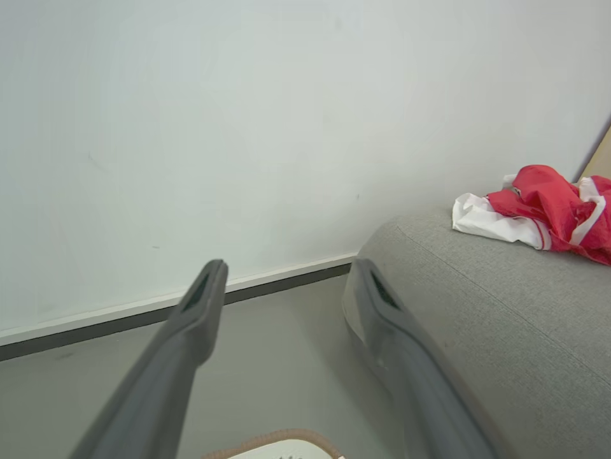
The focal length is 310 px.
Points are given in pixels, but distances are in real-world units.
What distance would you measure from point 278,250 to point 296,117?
1.030 feet

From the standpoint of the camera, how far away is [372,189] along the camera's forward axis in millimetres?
826

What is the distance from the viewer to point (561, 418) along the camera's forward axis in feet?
1.082

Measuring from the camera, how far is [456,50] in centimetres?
73.5

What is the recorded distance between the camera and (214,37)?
1.557ft

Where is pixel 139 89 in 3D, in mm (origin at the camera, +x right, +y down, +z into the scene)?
(-249, -211, 452)

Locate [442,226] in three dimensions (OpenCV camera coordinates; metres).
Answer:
(0.224, -0.004, 0.524)

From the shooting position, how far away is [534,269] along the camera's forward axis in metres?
0.434

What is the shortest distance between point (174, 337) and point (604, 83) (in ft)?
5.494

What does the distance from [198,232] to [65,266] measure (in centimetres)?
24.3

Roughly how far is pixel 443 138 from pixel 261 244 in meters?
0.564

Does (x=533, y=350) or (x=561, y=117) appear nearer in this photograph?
(x=533, y=350)

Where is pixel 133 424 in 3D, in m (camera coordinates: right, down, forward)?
(-0.031, 0.036, 0.052)

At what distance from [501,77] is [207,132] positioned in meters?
0.795

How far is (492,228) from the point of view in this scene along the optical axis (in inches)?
19.27

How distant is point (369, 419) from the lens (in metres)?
0.577

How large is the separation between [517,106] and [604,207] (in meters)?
0.683

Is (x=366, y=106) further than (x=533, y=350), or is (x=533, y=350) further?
(x=366, y=106)

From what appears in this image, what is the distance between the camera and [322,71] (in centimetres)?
59.3

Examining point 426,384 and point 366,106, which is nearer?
point 426,384

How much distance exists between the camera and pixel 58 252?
0.498 m

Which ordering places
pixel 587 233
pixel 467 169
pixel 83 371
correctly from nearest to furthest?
1. pixel 587 233
2. pixel 83 371
3. pixel 467 169

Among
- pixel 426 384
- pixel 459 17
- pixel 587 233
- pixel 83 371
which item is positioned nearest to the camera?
pixel 426 384
